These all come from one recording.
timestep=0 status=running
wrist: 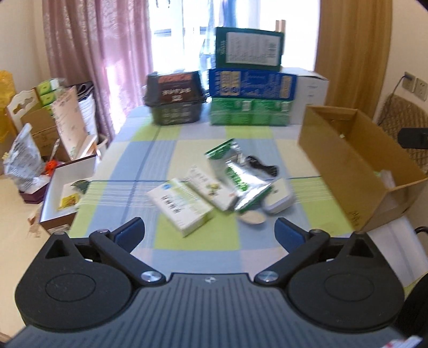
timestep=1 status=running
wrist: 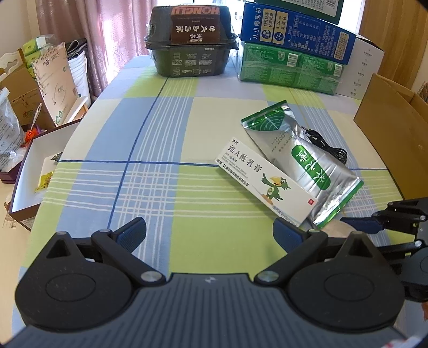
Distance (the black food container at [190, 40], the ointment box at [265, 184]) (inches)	12.7
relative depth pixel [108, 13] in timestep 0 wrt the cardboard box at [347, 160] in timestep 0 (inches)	26.2
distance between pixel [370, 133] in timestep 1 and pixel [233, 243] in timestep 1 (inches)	14.3
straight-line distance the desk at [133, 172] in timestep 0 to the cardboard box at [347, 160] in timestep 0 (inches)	19.1
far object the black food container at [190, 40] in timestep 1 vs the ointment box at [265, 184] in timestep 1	black food container
